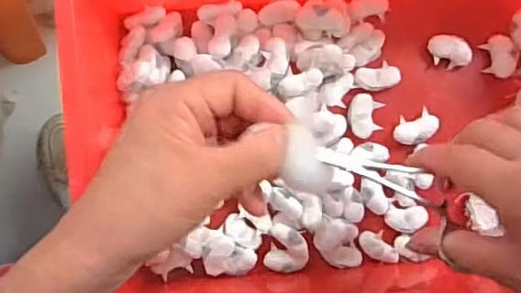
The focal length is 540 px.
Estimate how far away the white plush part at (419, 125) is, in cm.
41.8
